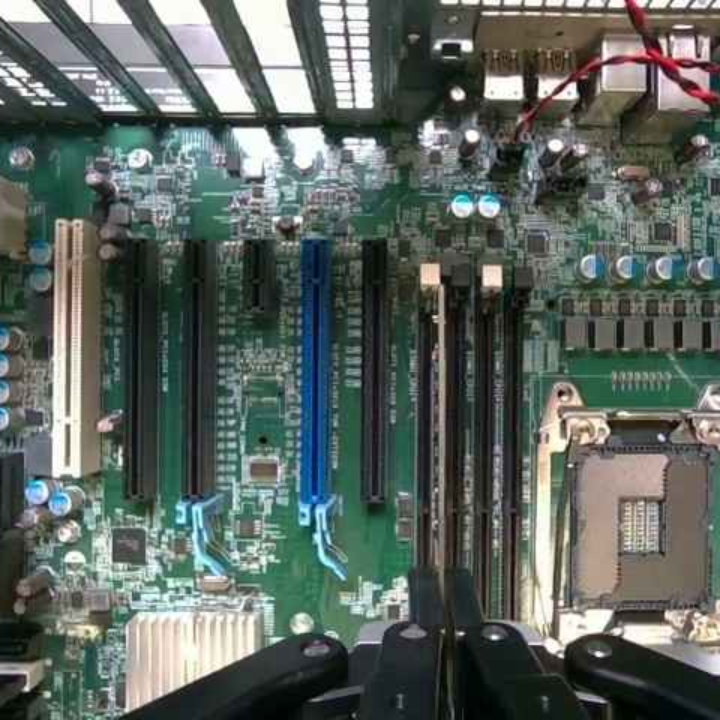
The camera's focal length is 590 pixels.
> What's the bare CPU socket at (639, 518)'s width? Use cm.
4.9 centimeters
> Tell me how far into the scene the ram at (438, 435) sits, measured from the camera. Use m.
0.209 meters
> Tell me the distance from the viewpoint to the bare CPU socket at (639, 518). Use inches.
8.3 inches
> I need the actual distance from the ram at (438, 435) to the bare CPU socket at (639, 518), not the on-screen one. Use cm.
7.9 centimeters
